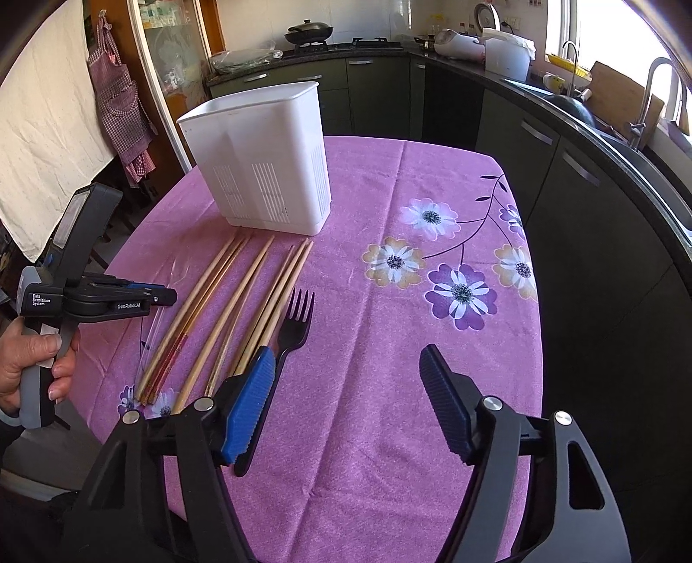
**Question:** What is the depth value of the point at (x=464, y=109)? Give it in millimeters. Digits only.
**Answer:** 827

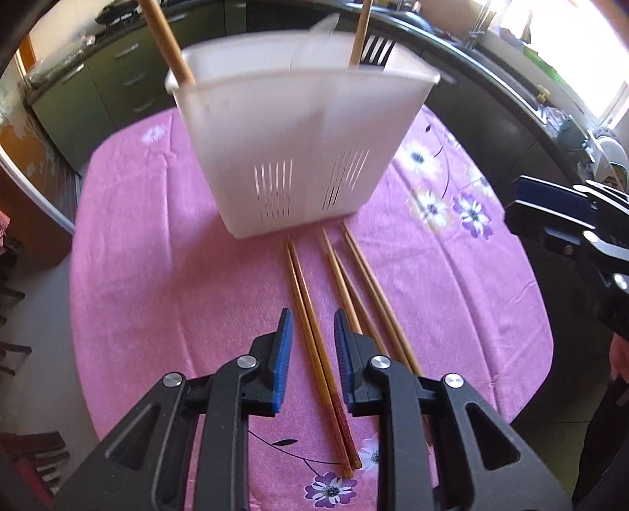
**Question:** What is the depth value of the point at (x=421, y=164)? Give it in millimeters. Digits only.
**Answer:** 284

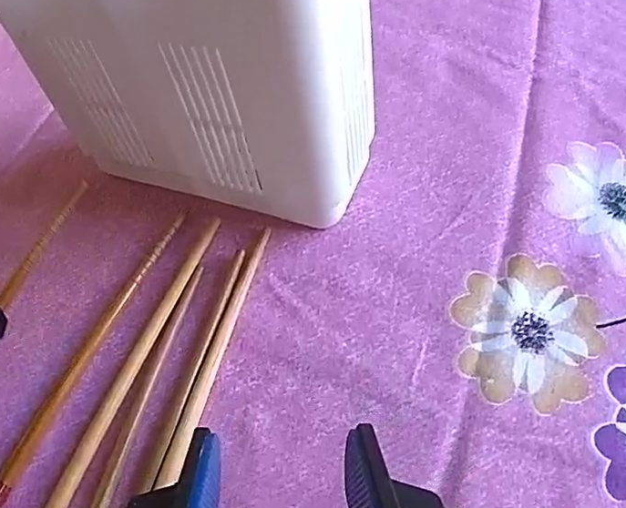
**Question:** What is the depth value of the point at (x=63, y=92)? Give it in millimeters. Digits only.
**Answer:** 214

